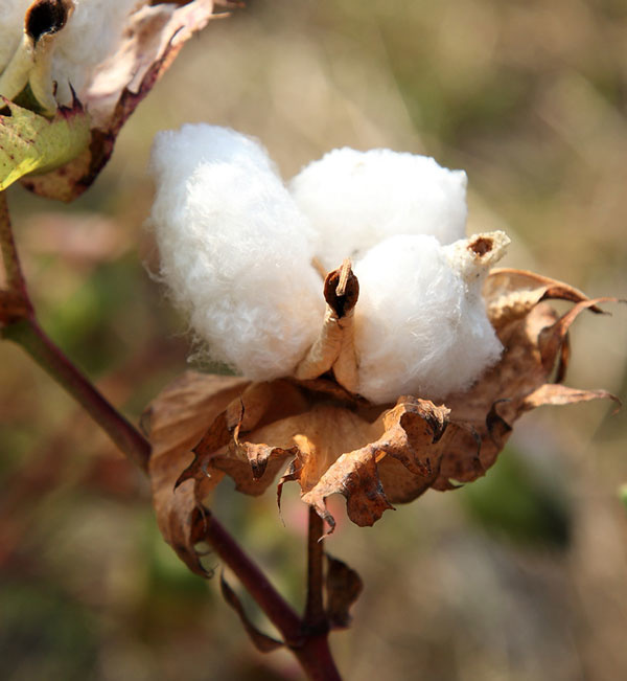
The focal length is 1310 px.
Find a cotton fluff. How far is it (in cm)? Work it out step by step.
Pixel: (234, 250)
Edge pixels: (186, 127), (284, 373)
Apparent span = √((284 − 186)² + (373 − 127)²) = 265 px
Physical span ≈ 4.8 cm
Depth = focal length × physical span / apparent span = 1310 × 4.8 / 265 = 23.7 cm
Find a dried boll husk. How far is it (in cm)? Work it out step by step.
Pixel: (360, 427)
Edge pixels: (155, 485), (598, 310)
Apparent span = √((598 − 155)² + (485 − 310)²) = 476 px
Physical span ≈ 9.0 cm
Depth = focal length × physical span / apparent span = 1310 × 9.0 / 476 = 24.8 cm
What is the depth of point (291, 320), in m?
0.238
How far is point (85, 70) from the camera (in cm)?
25.3
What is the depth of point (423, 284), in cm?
23.5
